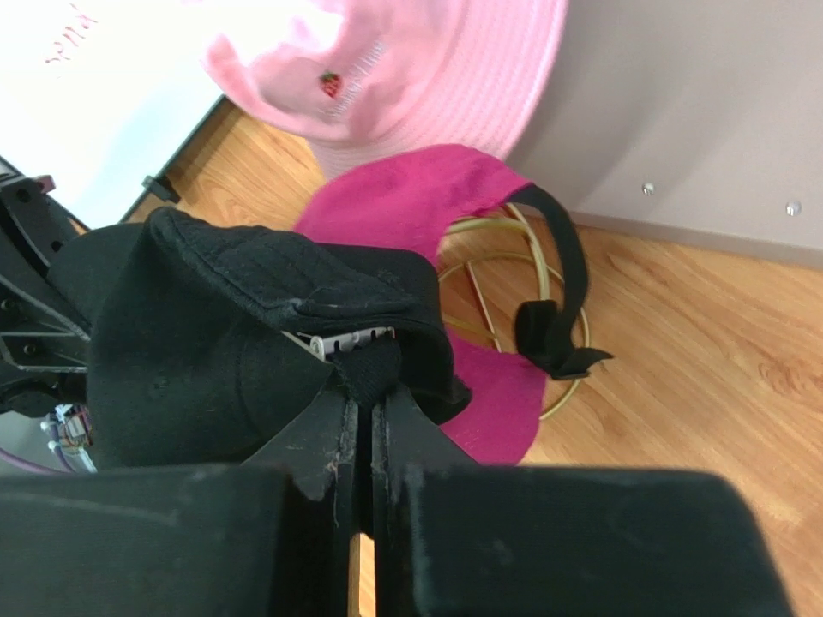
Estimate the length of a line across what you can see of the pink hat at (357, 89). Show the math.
Actual size ≈ 20.2 cm
Endpoints: (223, 89), (542, 89)
Size in the image = 542 − 223 = 319 px
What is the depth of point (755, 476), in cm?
36.4
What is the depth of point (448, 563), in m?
0.031
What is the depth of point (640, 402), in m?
0.398
